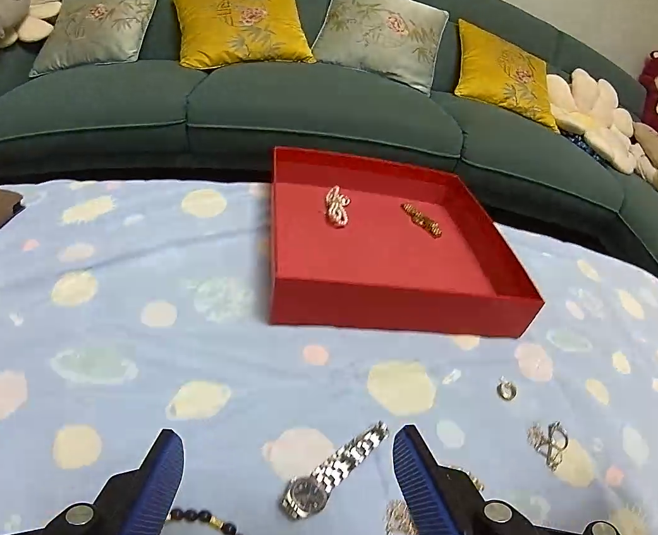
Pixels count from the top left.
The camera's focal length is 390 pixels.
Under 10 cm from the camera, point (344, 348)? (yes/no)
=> No
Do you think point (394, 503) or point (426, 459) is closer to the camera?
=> point (426, 459)
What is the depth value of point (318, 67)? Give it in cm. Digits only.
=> 110.7
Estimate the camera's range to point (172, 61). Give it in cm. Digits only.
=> 111.9
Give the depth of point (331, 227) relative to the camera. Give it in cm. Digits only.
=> 42.0
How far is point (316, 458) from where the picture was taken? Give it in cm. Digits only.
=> 22.0
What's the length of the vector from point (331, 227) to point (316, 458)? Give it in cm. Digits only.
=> 25.7
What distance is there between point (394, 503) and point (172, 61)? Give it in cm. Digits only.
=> 136.7
